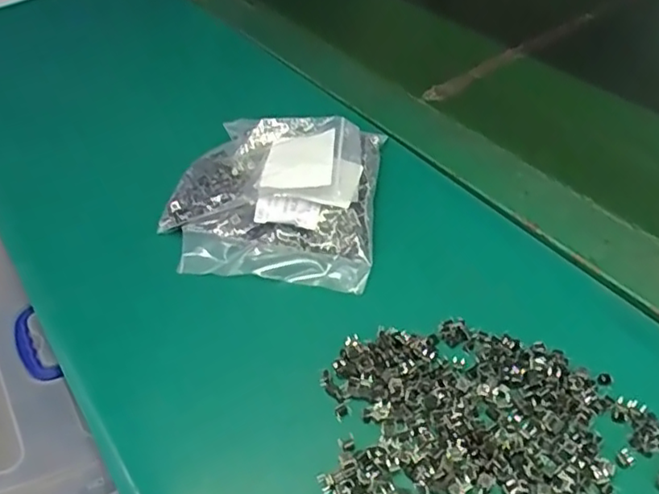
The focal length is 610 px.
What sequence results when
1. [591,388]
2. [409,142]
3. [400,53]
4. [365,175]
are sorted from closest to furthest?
[591,388], [365,175], [409,142], [400,53]

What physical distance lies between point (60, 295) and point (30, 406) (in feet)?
1.432

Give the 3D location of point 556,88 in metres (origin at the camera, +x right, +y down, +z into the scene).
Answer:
(0.231, -0.161, 0.624)

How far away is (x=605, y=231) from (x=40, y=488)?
642 mm

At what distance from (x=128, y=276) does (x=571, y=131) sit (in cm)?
83.0

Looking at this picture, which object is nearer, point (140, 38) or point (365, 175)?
point (365, 175)

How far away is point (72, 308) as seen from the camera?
48.19 inches

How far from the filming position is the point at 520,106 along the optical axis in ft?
2.037

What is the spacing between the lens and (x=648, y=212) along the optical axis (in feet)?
2.201

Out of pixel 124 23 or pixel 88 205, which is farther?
pixel 88 205

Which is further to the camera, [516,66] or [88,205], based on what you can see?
[88,205]

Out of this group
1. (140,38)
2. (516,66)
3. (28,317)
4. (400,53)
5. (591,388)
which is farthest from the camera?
(400,53)

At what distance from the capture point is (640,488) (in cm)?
29.5

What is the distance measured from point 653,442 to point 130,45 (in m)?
0.613

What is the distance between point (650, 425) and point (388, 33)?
1.082 metres

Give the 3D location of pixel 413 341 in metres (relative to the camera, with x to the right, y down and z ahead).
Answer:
(0.049, 0.055, 0.357)

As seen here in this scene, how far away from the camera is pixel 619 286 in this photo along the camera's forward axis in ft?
1.271

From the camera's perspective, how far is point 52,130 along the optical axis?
31.85 inches

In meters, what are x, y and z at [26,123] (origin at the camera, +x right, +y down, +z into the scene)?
(-0.406, -0.166, 0.824)

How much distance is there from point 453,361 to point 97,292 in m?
0.986

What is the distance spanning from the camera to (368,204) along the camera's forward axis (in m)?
0.437

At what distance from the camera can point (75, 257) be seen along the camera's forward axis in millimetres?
1102

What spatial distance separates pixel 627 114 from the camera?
0.644 meters
